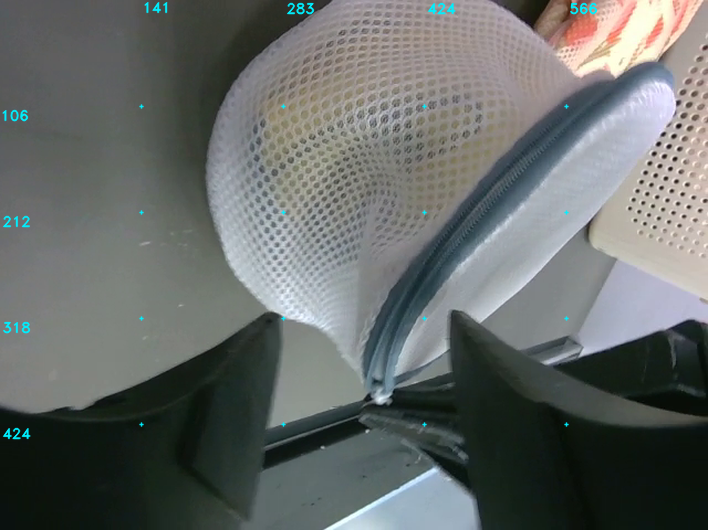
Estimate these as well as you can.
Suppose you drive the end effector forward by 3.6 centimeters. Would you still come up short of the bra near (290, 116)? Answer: yes
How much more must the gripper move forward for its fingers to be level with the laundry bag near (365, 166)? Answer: 3.8 centimeters
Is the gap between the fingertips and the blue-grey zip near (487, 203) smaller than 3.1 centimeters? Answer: no
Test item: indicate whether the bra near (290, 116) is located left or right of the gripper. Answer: left
